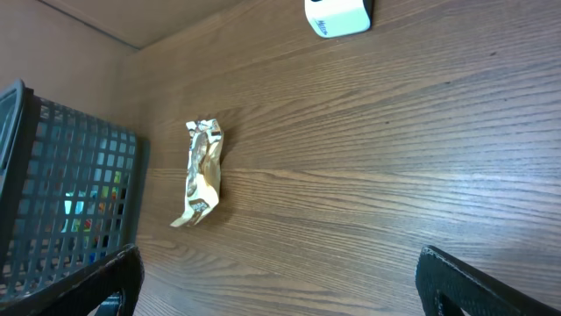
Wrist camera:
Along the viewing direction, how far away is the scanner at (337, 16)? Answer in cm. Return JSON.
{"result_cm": 40.4}
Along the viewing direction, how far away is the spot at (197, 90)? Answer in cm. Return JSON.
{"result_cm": 66.0}
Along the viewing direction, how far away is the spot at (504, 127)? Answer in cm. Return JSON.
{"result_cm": 30.2}
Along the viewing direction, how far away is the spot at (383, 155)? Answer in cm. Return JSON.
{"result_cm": 37.4}
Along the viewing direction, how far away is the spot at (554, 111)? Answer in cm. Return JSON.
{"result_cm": 28.1}
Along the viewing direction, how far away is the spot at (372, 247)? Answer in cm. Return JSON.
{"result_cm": 36.1}
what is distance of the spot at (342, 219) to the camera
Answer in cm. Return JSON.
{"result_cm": 39.2}
